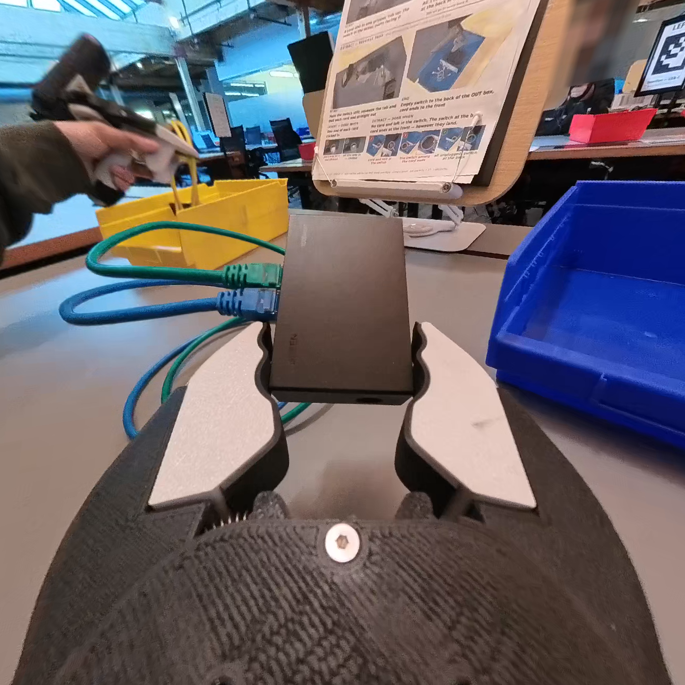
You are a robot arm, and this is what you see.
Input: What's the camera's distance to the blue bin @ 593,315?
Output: 0.295 meters.
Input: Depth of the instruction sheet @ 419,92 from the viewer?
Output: 0.400 meters.
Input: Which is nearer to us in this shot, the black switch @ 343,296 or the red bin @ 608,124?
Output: The black switch.
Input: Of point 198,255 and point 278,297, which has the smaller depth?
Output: Point 278,297.
